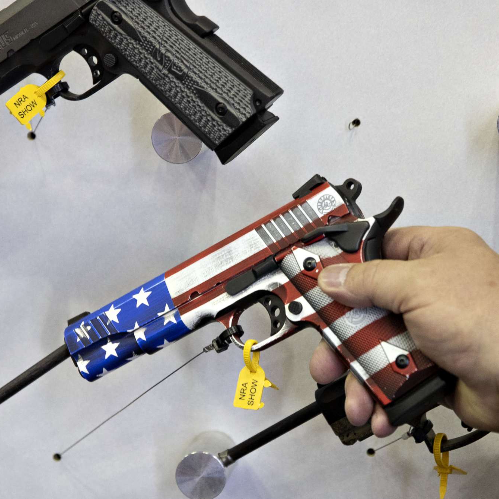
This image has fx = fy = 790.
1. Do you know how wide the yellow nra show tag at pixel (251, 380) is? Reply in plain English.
2.5 centimeters, roughly.
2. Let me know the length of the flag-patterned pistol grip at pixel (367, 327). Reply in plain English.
I'd guess 10.5 centimeters.
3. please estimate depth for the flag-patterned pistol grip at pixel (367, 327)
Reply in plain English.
Somewhere near 41.0 centimeters.
